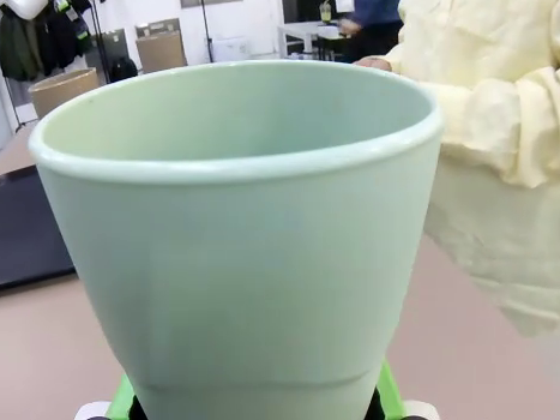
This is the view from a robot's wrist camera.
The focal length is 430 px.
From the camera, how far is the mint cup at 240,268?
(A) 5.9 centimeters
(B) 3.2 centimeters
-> A
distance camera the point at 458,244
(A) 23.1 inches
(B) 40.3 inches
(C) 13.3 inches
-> A
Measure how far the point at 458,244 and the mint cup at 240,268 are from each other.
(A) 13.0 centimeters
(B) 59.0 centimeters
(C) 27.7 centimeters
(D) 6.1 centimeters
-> B
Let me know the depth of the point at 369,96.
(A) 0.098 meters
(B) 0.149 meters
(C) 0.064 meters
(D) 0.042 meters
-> A
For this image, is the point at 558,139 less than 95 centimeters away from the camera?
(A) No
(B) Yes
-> B
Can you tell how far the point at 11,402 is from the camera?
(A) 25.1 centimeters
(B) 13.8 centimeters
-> A
